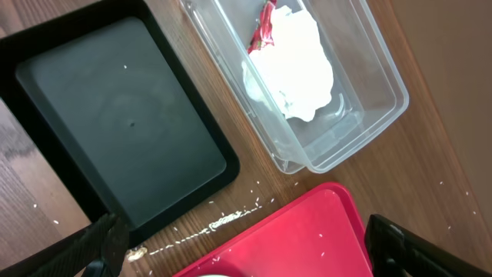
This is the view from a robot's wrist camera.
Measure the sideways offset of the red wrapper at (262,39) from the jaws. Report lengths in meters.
right 0.024 m

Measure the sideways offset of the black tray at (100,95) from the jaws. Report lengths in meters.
left 0.189 m

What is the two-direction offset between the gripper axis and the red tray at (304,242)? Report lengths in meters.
right 0.096 m; down 0.258 m

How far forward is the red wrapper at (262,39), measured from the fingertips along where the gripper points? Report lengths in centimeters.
31.7 cm

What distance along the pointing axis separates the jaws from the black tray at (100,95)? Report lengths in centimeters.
24.2 cm

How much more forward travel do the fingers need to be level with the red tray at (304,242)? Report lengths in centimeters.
21.9 cm

